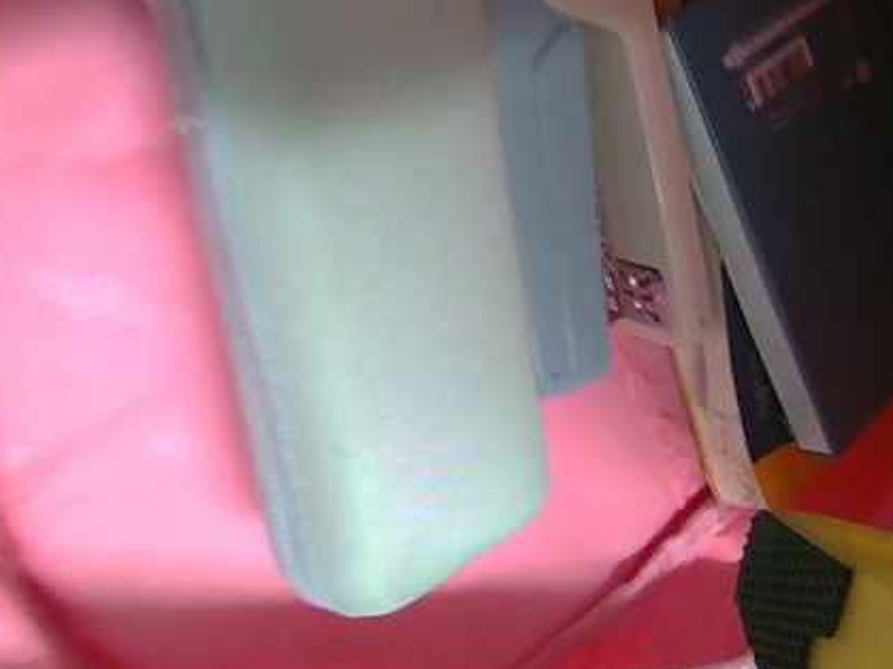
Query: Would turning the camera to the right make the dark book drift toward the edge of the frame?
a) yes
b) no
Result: b
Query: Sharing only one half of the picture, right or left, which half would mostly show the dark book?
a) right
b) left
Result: a
